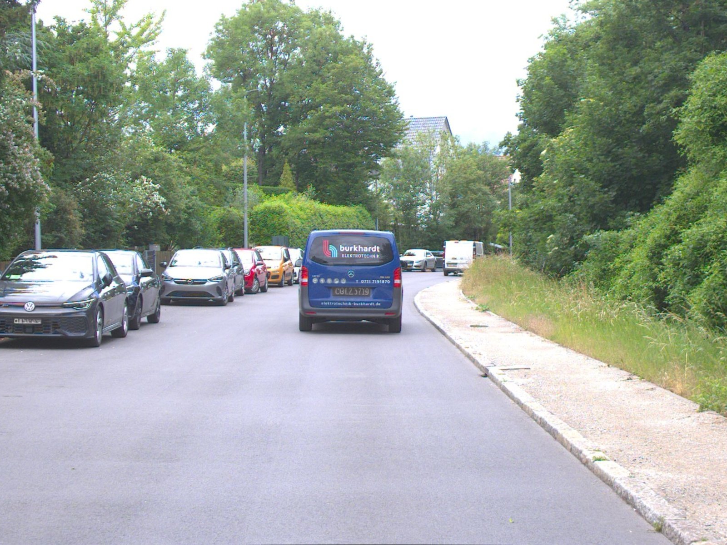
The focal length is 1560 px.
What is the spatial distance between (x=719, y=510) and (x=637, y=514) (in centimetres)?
51

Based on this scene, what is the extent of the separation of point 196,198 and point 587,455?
43.6 meters

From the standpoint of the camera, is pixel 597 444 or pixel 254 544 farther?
pixel 597 444

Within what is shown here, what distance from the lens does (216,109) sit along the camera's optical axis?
62921mm

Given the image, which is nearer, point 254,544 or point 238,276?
point 254,544

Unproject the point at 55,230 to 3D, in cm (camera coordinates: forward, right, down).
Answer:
(3939, -780, -104)

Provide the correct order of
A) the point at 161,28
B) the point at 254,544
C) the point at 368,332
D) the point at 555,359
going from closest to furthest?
the point at 254,544
the point at 555,359
the point at 368,332
the point at 161,28

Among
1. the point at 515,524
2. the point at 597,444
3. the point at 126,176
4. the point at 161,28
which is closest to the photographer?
the point at 515,524

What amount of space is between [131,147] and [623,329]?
79.9 ft

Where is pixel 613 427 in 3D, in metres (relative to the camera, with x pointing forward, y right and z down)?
(13.20, 2.12, 1.31)

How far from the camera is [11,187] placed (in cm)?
3008

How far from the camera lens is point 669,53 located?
132 ft

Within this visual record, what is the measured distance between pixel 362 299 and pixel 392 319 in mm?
645

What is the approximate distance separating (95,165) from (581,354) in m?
23.3

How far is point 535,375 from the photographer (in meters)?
18.7

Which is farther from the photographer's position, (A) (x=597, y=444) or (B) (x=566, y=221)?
(B) (x=566, y=221)

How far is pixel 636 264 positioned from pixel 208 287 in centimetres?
1300

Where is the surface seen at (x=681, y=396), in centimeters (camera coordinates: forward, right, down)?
(1545, 316, 122)

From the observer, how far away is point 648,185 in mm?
39300

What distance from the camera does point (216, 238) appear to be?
6346cm

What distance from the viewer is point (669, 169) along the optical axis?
38.2 metres

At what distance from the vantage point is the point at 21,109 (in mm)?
28420

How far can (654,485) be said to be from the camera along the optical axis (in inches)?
391
